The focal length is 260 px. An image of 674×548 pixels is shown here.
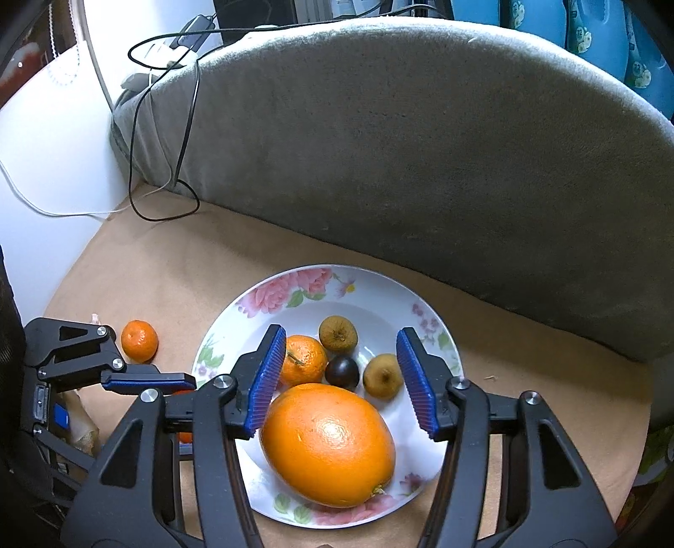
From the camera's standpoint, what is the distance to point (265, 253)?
0.252 metres

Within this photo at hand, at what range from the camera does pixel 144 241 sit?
0.302 meters

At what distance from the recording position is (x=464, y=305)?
0.624ft

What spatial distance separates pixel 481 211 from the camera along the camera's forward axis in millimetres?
134

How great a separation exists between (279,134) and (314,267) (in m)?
0.104

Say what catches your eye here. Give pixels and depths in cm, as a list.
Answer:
- floral plate (269, 295): 19.1 cm
- small mandarin (305, 358): 15.0 cm
- grey cushion (400, 147): 13.3 cm
- dark plum (342, 371): 15.1 cm
- loose mandarin (139, 340): 17.8 cm

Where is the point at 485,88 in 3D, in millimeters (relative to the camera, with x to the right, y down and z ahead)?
(66, -80, 82)

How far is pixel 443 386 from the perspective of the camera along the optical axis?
0.242 feet

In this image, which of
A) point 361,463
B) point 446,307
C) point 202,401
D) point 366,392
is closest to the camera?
point 202,401

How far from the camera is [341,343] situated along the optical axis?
0.536 ft

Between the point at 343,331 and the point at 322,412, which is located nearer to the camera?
the point at 322,412

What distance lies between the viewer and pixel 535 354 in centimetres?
15.0

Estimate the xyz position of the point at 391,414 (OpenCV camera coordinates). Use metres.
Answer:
(0.032, 0.091, 0.138)

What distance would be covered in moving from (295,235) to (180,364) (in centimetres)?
17.1

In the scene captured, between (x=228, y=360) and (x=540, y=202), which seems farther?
(x=228, y=360)

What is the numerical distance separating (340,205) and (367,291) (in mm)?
70

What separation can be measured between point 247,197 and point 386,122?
18.5 cm

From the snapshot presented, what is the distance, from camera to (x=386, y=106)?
0.117 meters
